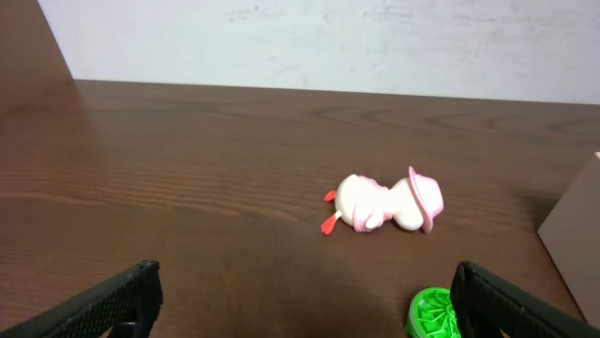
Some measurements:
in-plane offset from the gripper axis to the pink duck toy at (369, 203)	6.6 cm right and 8.9 cm down
